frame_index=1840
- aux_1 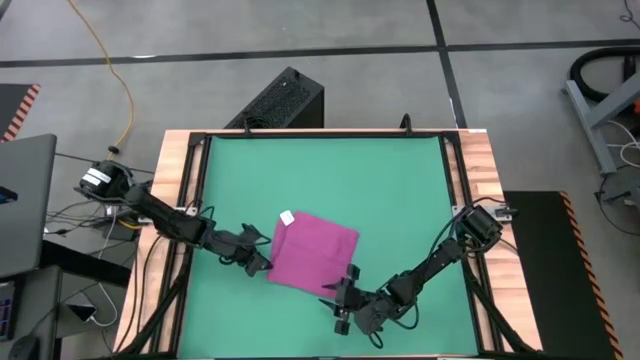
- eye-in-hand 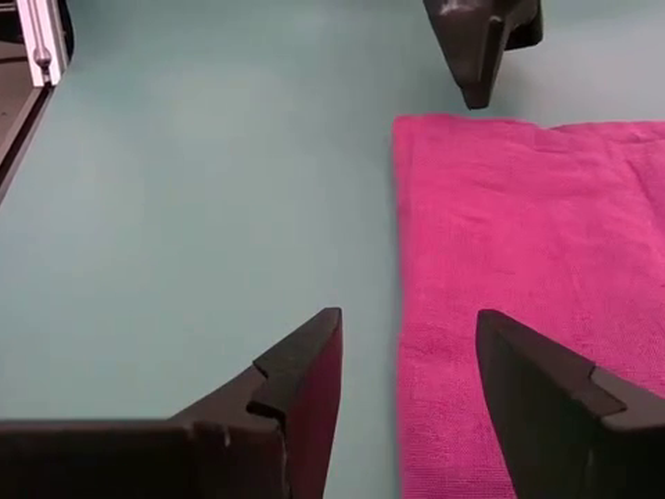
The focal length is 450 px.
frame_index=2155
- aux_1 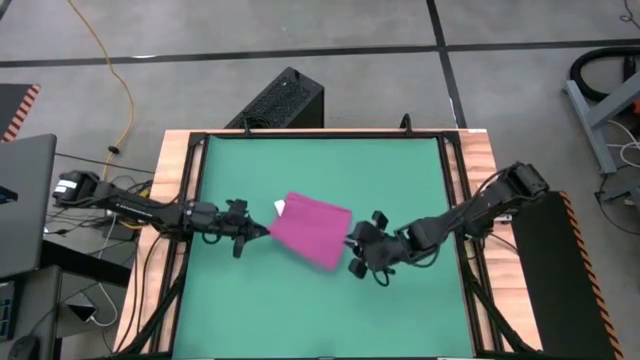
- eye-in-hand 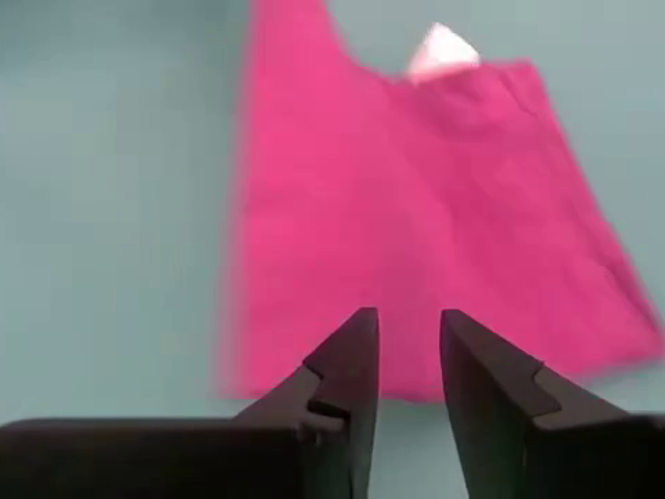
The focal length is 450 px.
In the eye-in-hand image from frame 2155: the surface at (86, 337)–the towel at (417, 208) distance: 20.6cm
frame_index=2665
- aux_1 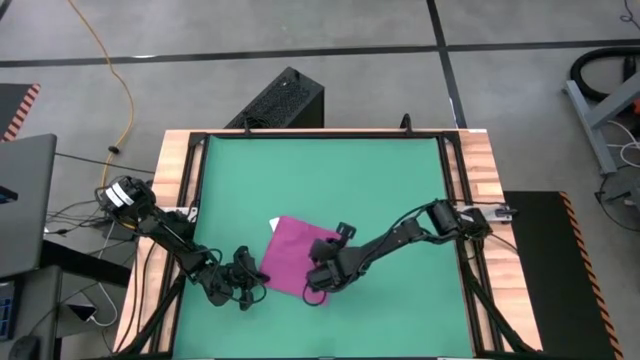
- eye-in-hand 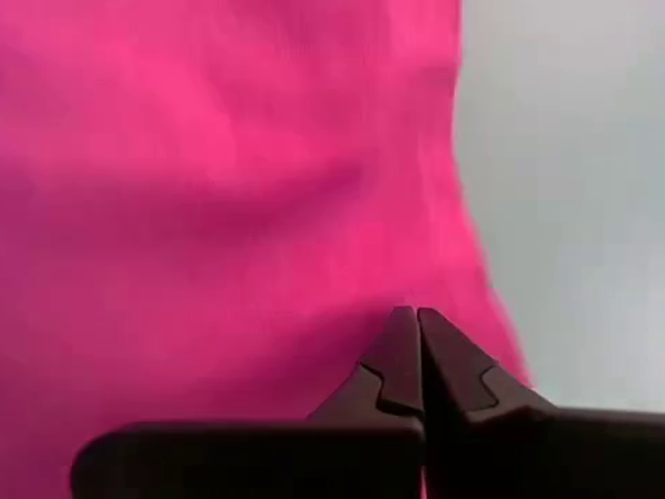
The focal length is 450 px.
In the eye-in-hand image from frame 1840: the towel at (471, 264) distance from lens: 19.5cm
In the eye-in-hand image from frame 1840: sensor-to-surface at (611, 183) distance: 23.0cm
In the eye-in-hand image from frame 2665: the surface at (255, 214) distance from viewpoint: 11.6cm
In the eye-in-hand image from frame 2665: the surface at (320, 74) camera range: 13.0cm
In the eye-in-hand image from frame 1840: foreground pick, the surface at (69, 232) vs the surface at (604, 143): the surface at (69, 232)
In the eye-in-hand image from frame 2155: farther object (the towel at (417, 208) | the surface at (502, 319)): the towel at (417, 208)
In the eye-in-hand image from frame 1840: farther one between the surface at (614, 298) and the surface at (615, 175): the surface at (615, 175)
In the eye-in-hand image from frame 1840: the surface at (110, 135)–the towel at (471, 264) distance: 21.4cm
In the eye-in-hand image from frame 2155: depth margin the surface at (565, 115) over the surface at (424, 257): 4.7cm
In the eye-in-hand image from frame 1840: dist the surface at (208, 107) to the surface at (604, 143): 24.4cm
